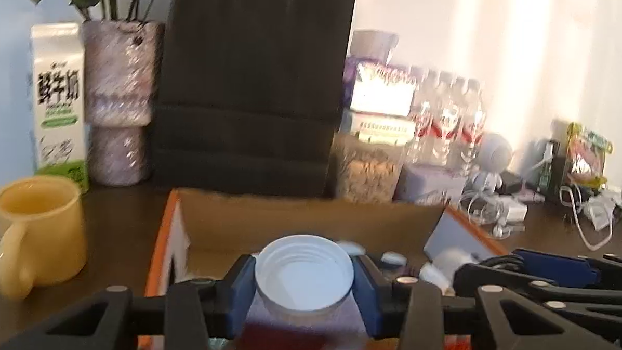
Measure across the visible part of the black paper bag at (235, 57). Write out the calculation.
Real size ≈ 25.1 cm
Opposite edges: (163, 48), (342, 71)
Apparent size = √((342 - 163)² + (71 - 48)²) = 180 px
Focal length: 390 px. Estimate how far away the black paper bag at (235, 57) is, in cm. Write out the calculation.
Distance from the camera = focal length · real size / apparent size = 390 · 25.1 / 180 = 54.4 cm
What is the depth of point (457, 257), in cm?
34.8
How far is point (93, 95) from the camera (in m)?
0.473
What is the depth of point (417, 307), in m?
0.087
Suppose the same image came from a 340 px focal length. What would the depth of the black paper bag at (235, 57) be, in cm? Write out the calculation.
Distance from the camera = focal length · real size / apparent size = 340 · 25.1 / 180 = 47.4 cm
